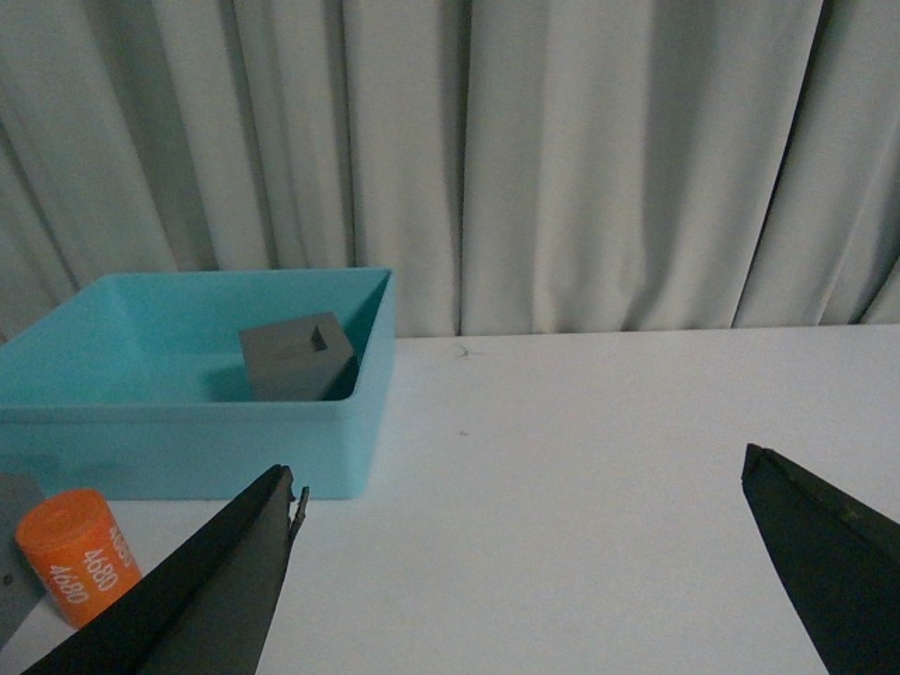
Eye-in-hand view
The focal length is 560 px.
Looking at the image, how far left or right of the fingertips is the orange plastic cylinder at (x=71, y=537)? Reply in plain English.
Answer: In the left-right direction, the orange plastic cylinder at (x=71, y=537) is displaced from the claw by 23.0 cm left.
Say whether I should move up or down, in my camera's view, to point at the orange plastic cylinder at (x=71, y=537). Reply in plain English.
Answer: For the fingers to point right at the orange plastic cylinder at (x=71, y=537), the wrist-cam view says move down.
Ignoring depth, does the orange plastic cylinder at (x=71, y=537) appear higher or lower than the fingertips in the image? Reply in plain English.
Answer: The orange plastic cylinder at (x=71, y=537) is lower in the image.
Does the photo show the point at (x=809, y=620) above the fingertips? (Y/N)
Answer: N.
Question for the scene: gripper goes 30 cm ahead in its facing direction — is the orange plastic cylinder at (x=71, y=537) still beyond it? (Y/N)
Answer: N
